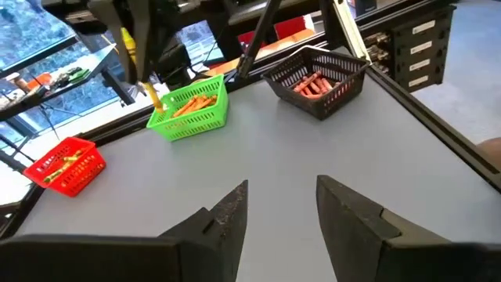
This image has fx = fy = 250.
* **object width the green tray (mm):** 163
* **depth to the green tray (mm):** 485
